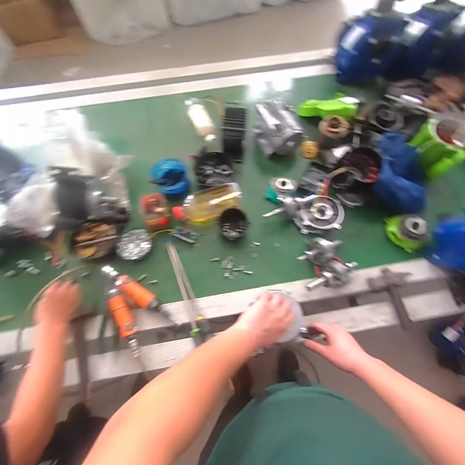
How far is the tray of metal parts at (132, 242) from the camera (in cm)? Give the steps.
Edges: (116, 244), (152, 244)
Actual span across the line of sight: about 11.4 cm
Span in the image = 152 - 116 = 36 px
Focal length: about 240 px
Depth = focal length * actual span / span in the image = 240 * 11.4 / 36 = 76.0 cm
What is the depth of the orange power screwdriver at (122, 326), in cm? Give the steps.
Edges: (111, 289), (139, 355)
Actual span across the line of sight: about 19.8 cm
Span in the image = sqrt((139 - 111)^2 + (355 - 289)^2) = 72 px
Depth = focal length * actual span / span in the image = 240 * 19.8 / 72 = 66.0 cm
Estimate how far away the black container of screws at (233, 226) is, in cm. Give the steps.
Edges: (233, 207), (233, 241)
Actual span across the line of sight: about 10.7 cm
Span in the image = 241 - 207 = 34 px
Depth = focal length * actual span / span in the image = 240 * 10.7 / 34 = 75.5 cm
